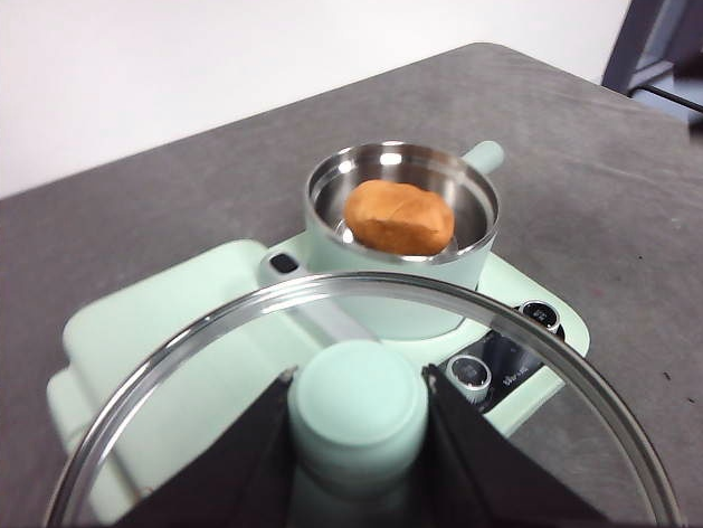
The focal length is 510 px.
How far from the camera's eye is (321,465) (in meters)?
0.100

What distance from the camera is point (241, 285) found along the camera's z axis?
0.405 meters

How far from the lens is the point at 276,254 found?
37.3cm

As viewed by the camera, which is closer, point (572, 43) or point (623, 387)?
point (623, 387)

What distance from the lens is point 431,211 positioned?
40.1cm

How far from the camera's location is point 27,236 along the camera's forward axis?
0.562 meters

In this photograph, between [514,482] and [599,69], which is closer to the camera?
[514,482]

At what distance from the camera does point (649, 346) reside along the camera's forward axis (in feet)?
1.596

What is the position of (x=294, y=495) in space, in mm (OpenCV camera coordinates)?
(-12, 49, 108)

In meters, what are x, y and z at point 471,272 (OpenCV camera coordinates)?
(0.091, 0.006, 0.385)

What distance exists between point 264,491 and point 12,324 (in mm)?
486

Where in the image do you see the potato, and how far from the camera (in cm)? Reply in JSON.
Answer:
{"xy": [399, 217], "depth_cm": 39.6}

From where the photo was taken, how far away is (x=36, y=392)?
427 mm

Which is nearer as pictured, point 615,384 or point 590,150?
point 615,384

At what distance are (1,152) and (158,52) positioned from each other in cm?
21.3

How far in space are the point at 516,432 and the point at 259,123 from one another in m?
0.553

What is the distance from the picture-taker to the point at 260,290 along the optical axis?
0.175 metres

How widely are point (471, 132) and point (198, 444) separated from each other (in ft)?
2.010
